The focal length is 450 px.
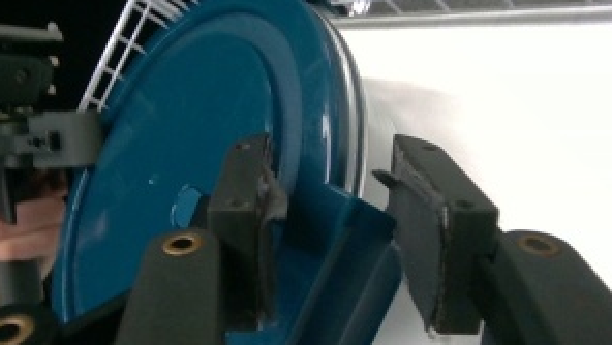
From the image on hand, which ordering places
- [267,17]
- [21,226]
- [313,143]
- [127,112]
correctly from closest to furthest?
[313,143] → [267,17] → [127,112] → [21,226]

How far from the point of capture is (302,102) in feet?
0.34

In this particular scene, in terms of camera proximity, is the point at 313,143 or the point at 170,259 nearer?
the point at 170,259

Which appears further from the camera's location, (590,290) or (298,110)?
(298,110)

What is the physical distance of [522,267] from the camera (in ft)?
0.21

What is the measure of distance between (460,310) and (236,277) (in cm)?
3.7

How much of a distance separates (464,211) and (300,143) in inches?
1.62

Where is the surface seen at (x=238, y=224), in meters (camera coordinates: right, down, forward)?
(-0.011, 0.008, 0.071)

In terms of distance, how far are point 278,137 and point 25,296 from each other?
0.759 feet

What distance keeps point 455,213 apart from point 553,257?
14 millimetres

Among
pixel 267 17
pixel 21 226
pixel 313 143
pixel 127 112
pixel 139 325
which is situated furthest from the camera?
pixel 21 226

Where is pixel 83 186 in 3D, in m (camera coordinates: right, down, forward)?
(-0.105, 0.007, 0.209)

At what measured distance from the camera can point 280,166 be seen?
10.3cm

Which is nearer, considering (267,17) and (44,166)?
(267,17)

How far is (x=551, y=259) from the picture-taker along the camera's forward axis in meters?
0.07

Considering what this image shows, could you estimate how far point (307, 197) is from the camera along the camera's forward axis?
0.312 feet

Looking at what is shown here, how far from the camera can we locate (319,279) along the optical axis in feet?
0.35

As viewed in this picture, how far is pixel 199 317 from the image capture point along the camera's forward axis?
5.4 centimetres

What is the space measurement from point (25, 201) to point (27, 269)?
0.139 feet

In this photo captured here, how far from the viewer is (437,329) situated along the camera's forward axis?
0.08 m

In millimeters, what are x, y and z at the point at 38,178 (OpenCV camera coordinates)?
(-148, 3, 244)

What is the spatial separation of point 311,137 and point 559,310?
5.6cm

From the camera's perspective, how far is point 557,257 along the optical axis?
0.07m
